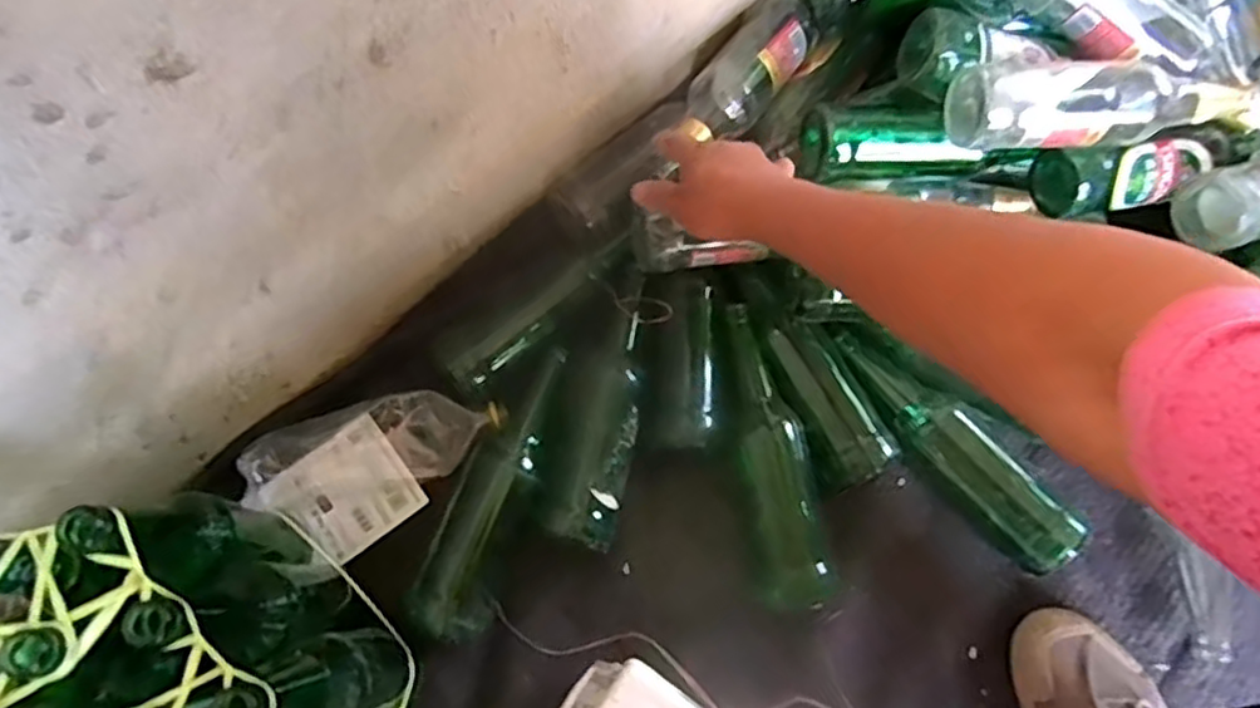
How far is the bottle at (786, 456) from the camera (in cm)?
69.3
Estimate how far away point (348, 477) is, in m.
0.69
